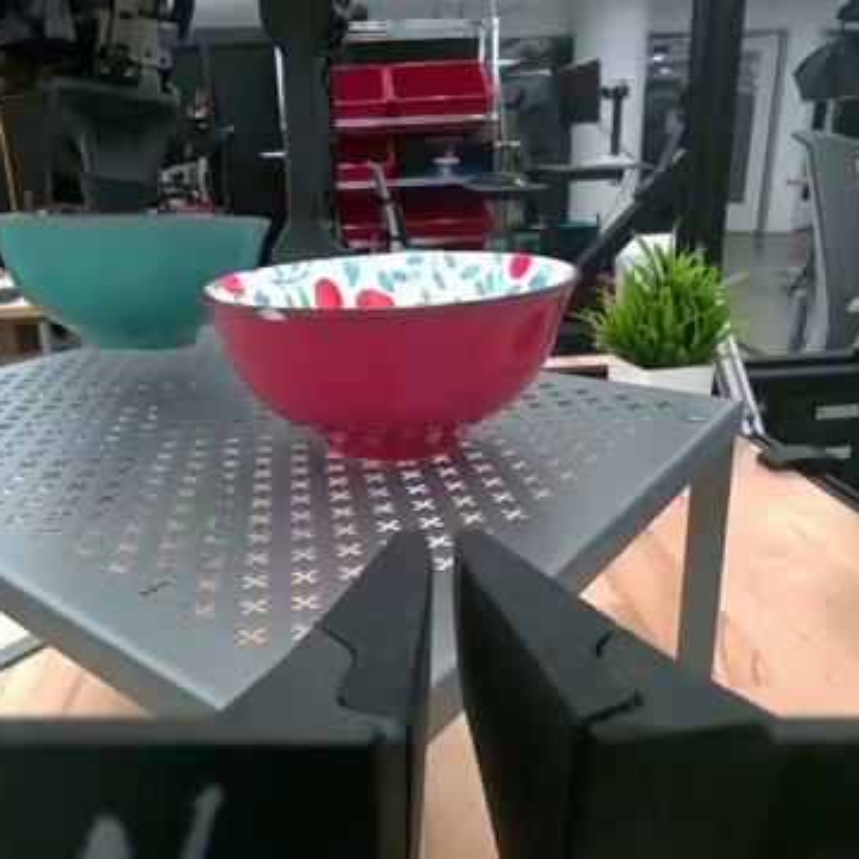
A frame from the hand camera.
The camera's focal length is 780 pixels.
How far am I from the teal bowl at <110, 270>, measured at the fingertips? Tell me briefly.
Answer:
Around 23.0 centimetres to the teal bowl at <110, 270>.
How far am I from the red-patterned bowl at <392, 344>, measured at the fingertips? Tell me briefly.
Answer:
Around 8.6 centimetres to the red-patterned bowl at <392, 344>.
